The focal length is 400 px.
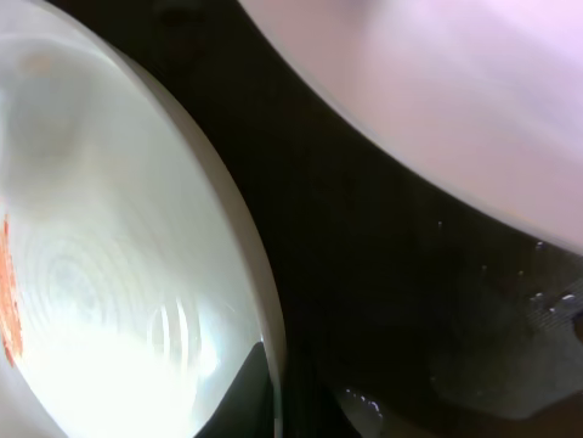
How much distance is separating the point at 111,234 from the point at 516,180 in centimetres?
11.3

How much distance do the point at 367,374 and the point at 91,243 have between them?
9.7 cm

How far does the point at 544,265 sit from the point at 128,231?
0.354 feet

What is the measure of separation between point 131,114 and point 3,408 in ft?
0.473

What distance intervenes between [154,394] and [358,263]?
0.089 meters

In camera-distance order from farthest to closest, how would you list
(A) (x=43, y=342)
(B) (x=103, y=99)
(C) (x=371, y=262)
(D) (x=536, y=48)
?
1. (A) (x=43, y=342)
2. (B) (x=103, y=99)
3. (C) (x=371, y=262)
4. (D) (x=536, y=48)

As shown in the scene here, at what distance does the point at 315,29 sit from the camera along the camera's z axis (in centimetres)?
8.4

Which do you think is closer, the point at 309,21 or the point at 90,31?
the point at 309,21

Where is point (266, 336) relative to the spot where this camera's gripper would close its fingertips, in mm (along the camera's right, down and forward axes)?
(-2, -8, -7)

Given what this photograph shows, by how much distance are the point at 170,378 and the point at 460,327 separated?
0.090 meters

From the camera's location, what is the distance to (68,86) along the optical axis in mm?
120

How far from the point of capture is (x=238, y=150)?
0.099 meters

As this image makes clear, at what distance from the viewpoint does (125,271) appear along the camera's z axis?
0.125m

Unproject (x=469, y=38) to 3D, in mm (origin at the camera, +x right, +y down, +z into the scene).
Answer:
(32, -32, 71)

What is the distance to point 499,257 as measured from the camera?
7.6cm

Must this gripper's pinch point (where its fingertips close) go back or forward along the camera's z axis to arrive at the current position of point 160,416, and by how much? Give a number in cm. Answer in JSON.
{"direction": "forward", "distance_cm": 3.7}

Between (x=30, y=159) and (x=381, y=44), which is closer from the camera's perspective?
(x=381, y=44)

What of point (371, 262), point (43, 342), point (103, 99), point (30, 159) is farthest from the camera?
point (43, 342)

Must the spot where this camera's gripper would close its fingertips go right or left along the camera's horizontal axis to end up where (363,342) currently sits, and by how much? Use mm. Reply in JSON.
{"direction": "right", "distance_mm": 20}

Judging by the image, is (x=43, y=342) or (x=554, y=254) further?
(x=43, y=342)

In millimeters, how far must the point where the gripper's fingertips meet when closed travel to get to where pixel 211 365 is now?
29

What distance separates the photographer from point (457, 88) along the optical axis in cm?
7.3

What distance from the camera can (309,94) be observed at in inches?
3.43

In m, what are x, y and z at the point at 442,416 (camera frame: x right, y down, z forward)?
(0.033, 0.043, 0.087)

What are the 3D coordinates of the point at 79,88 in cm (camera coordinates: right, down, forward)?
(-6.5, -4.0, 11.7)

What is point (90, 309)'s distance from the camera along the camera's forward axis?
0.139 m

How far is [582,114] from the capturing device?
0.214 feet
